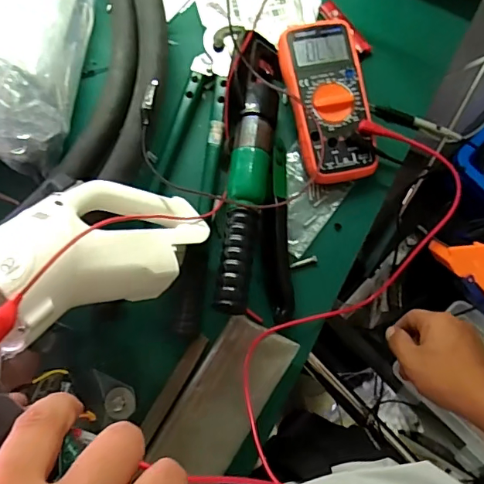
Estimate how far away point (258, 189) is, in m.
0.455
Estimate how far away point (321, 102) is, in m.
0.489
